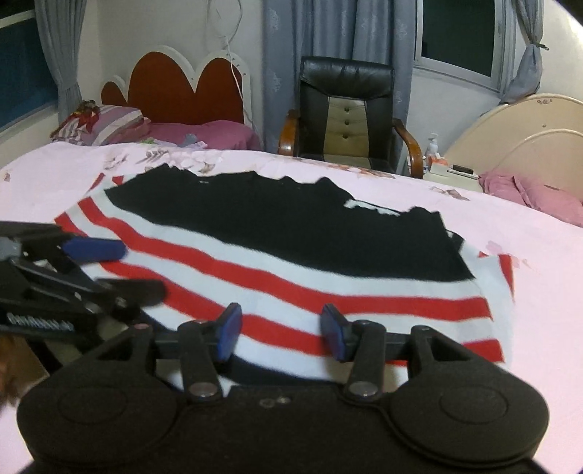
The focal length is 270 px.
The camera depth at the nightstand at (448, 171) is 50 inches.
Point (203, 211) appears at a camera distance of 10 inches.
Point (446, 291) appears at a camera distance of 7 inches.
The real-world distance between the red headboard at (186, 87) and the nightstand at (448, 171) is approximately 66 inches.
Of the red headboard at (186, 87) and point (198, 221), the one in front from the camera's view is point (198, 221).
Subtracting the depth of point (306, 191) from that of point (376, 135) gives 35 inches.
